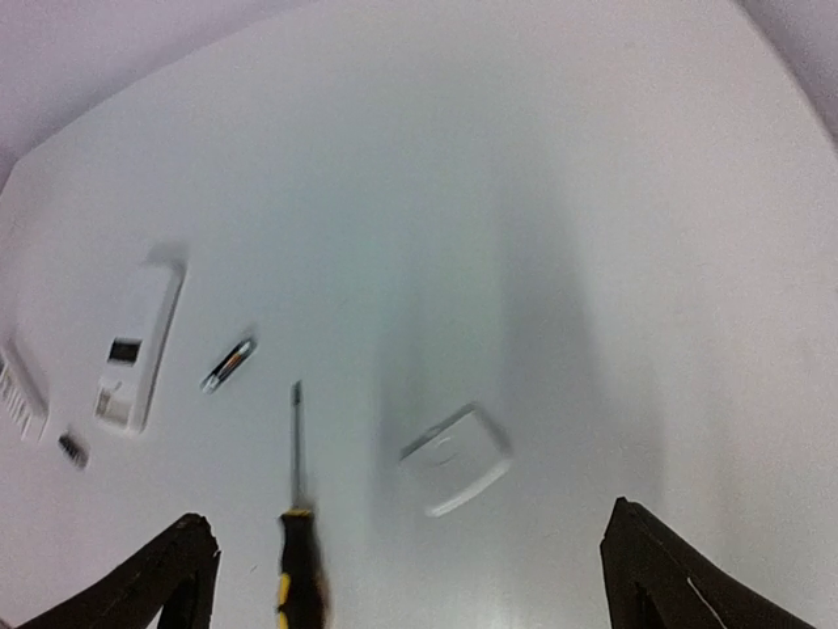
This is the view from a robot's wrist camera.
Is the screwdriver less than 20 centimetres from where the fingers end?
Yes
